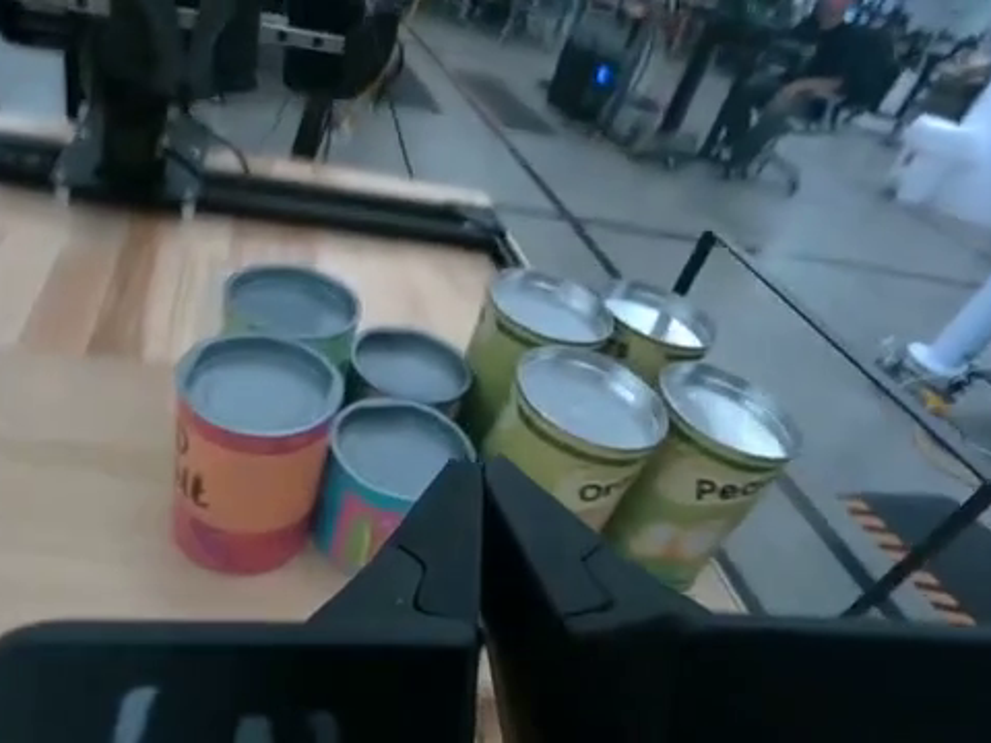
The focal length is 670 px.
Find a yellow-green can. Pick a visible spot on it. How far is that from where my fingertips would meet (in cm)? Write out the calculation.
Where the fingertips would meet: pixel (475, 491), depth ≈ 10.9 cm
Yellow-green can: pixel (579, 430), depth ≈ 27.8 cm
Ahead = object depth − fingertip depth = 27.8 − 10.9 = 16.9 cm
Right of the fingertips ≈ 6.0 cm
Down from the fingertips ≈ 0.4 cm
Total distance = √(ahead² + right² + down²) = √(16.9² + 6.0² + 0.4²) = 17.9 cm
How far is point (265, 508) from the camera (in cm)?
27.4
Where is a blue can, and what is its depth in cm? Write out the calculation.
Location: (395, 442)
Edge pixels: (315, 526), (434, 409)
Size in the image = √((434 − 315)² + (526 − 409)²) = 167 px
Physical size ≈ 7.8 cm
Depth = focal length × physical size / size in the image = 670 × 7.8 / 167 = 31.3 cm
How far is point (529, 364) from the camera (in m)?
0.308
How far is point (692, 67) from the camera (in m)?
4.138
